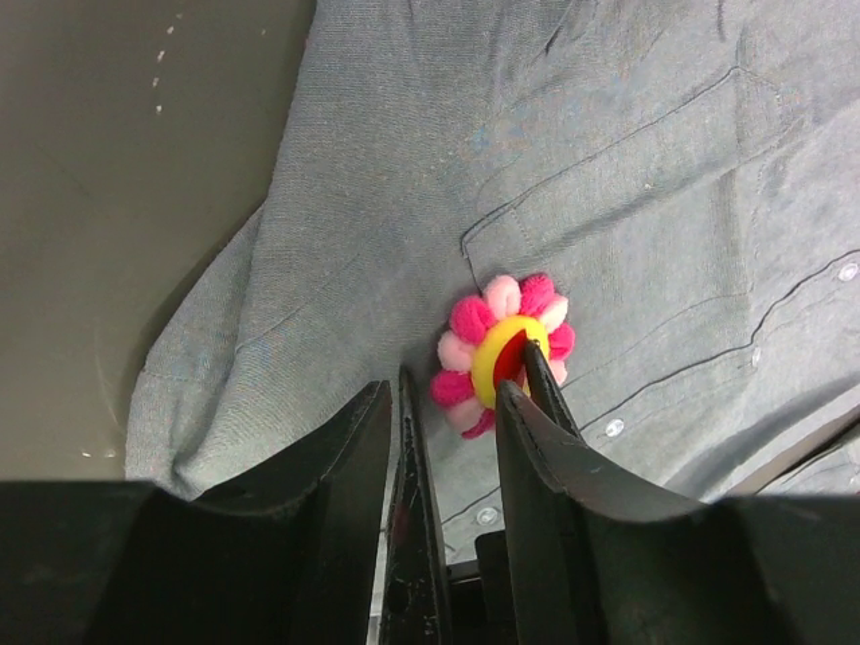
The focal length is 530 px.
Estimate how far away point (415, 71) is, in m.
0.139
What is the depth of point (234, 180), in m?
0.144
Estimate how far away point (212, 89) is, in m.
0.131
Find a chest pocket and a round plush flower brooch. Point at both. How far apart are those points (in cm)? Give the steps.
Chest pocket: at (632, 222), depth ≈ 21.6 cm
Round plush flower brooch: at (493, 325), depth ≈ 19.9 cm
Difference in the image plane ≈ 7.3 cm
Depth difference = 21.6 - 19.9 = 1.7 cm
Distance = √(difference in the image plane² + depth difference²) = √(7.3² + 1.7²) = 7.5 cm
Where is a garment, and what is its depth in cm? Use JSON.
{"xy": [655, 155], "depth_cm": 20.2}
